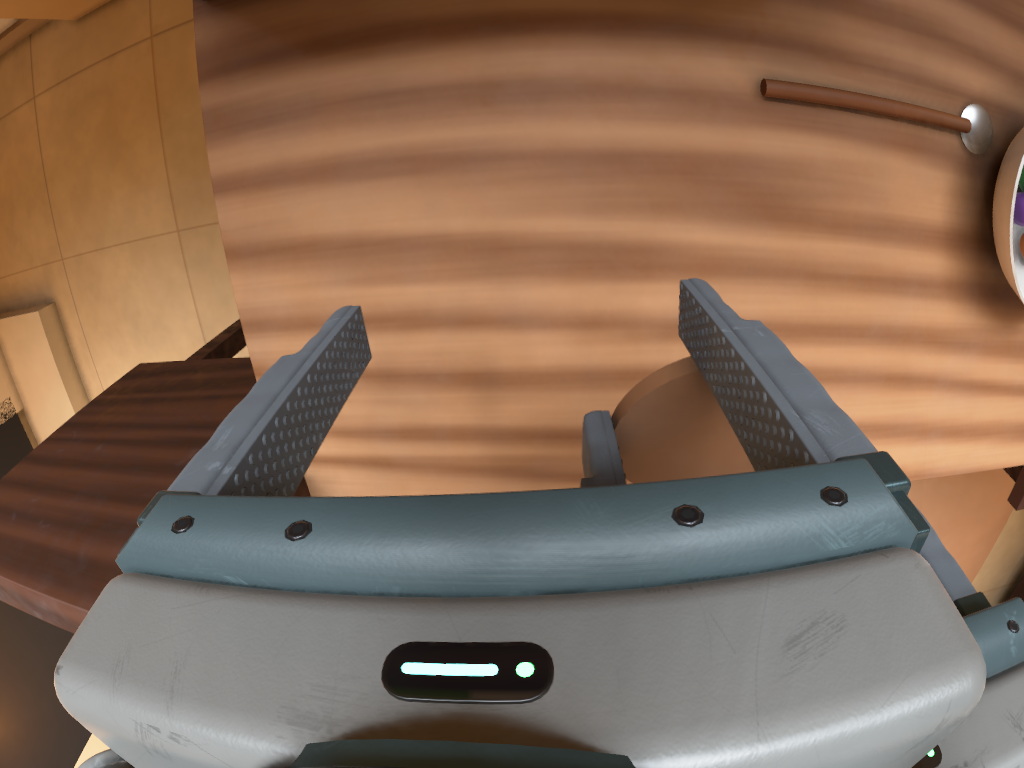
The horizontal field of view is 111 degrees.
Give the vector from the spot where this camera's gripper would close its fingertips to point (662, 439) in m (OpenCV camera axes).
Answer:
(0.060, 0.049, 0.008)

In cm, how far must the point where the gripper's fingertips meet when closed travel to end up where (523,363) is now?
17.9

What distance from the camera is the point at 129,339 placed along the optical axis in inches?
48.49

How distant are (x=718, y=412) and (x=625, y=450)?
43 mm

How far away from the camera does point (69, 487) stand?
422 mm

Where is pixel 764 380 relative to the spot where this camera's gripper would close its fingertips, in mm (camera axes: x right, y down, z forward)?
(60, 25, -84)

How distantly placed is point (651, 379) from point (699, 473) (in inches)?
2.63

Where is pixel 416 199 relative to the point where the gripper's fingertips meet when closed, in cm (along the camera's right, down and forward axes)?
(-6.7, -9.7, 12.8)

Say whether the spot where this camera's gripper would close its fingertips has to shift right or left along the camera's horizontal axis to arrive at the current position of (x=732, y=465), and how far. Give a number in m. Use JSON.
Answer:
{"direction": "right", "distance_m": 0.099}

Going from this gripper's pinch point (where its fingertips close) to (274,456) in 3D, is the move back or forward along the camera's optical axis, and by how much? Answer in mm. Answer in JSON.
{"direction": "back", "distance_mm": 76}

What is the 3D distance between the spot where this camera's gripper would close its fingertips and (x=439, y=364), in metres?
0.193

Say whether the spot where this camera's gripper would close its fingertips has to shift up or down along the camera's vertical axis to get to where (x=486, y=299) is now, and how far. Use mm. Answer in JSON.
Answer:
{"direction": "up", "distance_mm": 33}

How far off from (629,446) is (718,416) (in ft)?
0.130

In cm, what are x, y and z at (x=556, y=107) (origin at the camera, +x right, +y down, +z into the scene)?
(2.8, -17.3, 30.1)

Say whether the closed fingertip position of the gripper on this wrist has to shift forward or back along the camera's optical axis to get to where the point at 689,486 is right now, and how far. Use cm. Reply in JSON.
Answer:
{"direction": "back", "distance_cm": 13.0}

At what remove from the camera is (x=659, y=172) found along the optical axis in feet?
1.031

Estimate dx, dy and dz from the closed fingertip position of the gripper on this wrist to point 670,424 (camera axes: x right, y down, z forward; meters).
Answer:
(0.061, 0.042, 0.001)

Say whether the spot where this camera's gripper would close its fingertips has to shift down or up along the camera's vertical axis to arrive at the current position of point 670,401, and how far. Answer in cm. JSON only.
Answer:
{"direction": "down", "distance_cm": 3.3}

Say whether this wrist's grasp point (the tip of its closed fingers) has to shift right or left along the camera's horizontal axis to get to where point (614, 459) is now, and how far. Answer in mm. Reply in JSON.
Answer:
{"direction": "right", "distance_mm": 34}

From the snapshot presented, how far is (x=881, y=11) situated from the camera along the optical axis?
0.238 meters
